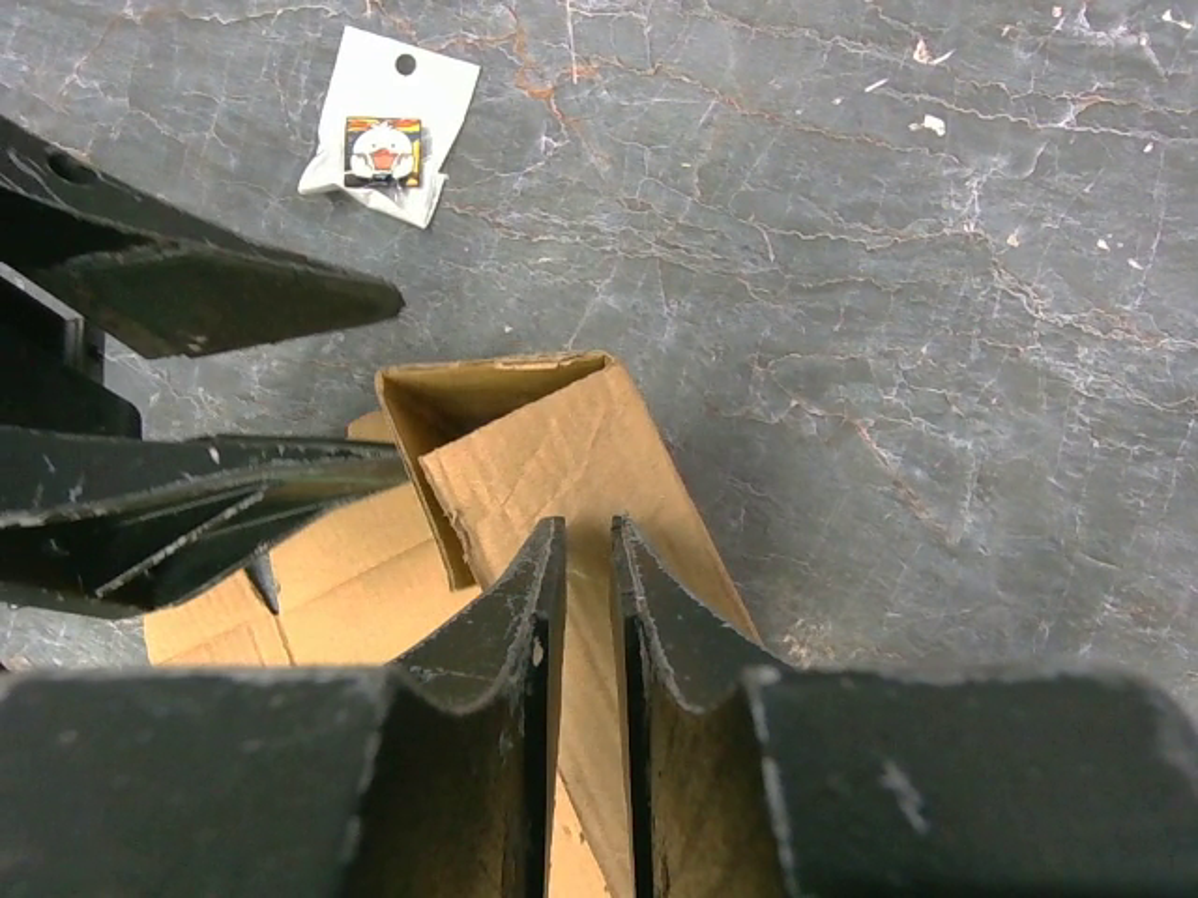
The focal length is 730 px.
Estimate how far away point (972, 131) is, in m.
0.23
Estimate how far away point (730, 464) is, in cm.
23.8
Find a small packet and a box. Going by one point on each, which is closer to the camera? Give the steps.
Small packet: pixel (397, 101), depth ≈ 26.6 cm
Box: pixel (510, 444), depth ≈ 15.7 cm
Compare the depths: 15.7 < 26.6
Closer to the camera: box
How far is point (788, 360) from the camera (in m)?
0.24
